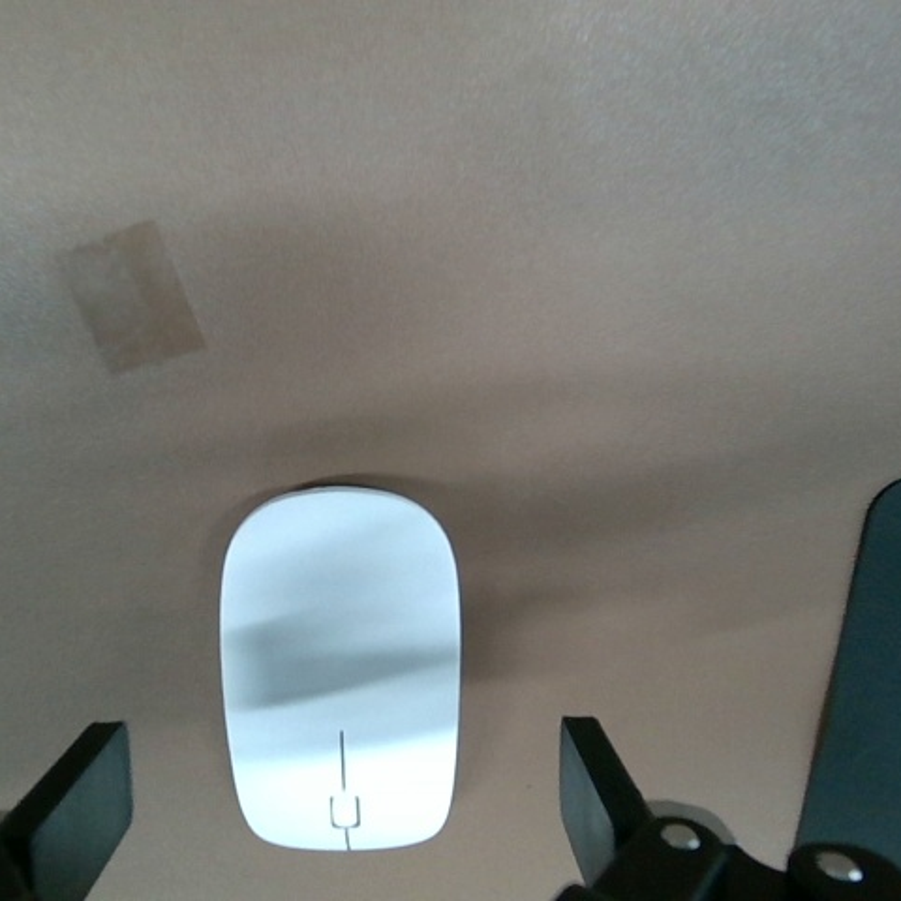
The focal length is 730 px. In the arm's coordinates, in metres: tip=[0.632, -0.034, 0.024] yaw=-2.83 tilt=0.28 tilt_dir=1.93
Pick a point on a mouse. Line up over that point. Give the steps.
Mouse: at (342, 686)
Where the gripper would land: (352, 672)
Error right in the image: about -0.002 m
Error up in the image: about -0.004 m
Image right, in the arm's axes = (cos(yaw), sin(yaw)) = (cos(-2.83), sin(-2.83)) = (-0.952, -0.307)
Image up, in the arm's axes = (-sin(yaw), cos(yaw)) = (0.307, -0.952)
Move = error right * image right + error up * image up = -0.002 * (-0.952, -0.307) + (-0.004) * (0.307, -0.952) = (0.001, 0.004) m
Goal = tip + move = (0.632, -0.034) + (0.001, 0.004) = (0.633, -0.030) m
Length of the move = sqrt(0.001^2 + 0.004^2) = 0.004 m
Lined up already (within 0.02 m)? 0.004 < 0.02, so yes
